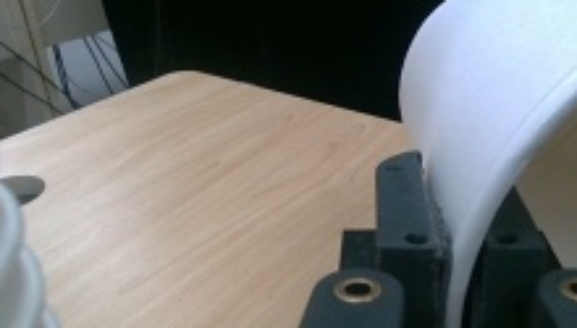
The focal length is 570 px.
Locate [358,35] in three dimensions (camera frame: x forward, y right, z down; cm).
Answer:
(116.5, 14.6, -26.4)

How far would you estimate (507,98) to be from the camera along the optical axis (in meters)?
0.079

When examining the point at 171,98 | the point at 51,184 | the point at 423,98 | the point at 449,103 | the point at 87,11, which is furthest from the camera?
the point at 87,11

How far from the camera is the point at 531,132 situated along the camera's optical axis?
0.070 m

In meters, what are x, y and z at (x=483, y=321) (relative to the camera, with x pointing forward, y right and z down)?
(0.077, 0.028, 0.022)

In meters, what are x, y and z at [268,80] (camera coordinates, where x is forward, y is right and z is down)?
(1.428, -0.042, -0.206)

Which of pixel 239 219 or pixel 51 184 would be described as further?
pixel 51 184

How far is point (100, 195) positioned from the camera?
43.3 cm

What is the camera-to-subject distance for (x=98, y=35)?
177.9 cm

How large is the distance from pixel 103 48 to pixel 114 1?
37.0 cm

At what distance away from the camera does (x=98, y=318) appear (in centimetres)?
32.4

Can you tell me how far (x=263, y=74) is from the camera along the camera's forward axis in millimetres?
1437

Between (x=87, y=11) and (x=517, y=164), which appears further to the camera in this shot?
(x=87, y=11)

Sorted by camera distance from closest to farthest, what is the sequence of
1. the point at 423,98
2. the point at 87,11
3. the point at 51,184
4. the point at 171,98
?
the point at 423,98 → the point at 51,184 → the point at 171,98 → the point at 87,11

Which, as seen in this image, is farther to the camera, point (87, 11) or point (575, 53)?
point (87, 11)

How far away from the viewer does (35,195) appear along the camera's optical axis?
439 millimetres

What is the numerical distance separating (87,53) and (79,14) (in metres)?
0.145

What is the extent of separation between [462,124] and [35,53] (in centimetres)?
168.2

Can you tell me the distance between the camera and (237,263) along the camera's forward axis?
0.354 metres

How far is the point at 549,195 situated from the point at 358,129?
332 millimetres

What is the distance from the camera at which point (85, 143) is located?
0.505 metres

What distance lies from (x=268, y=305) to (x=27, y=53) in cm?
147.2
